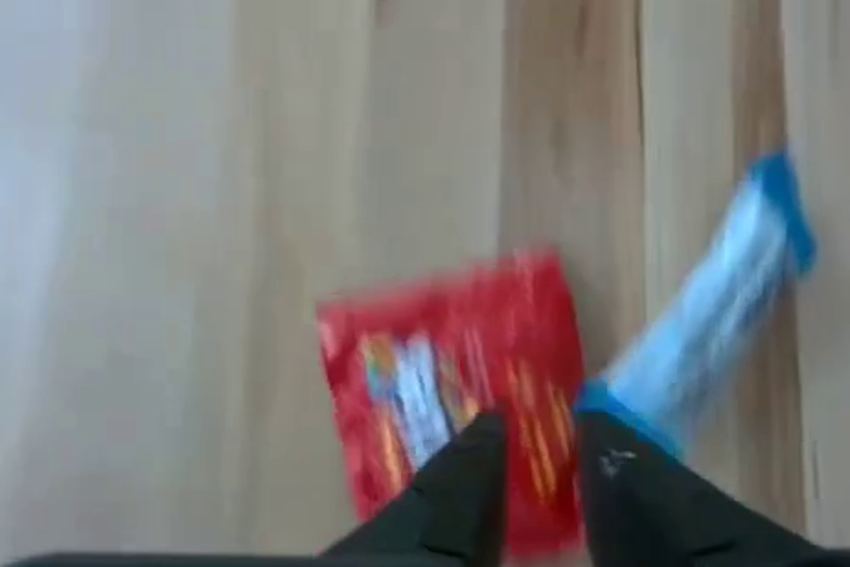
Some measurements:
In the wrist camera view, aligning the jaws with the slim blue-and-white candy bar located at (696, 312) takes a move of 4 cm to the right and 1 cm up.
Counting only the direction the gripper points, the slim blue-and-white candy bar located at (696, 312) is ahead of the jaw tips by 5 cm.
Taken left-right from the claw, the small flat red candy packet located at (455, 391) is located 2 cm to the left.
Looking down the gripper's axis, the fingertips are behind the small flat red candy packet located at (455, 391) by 5 cm.
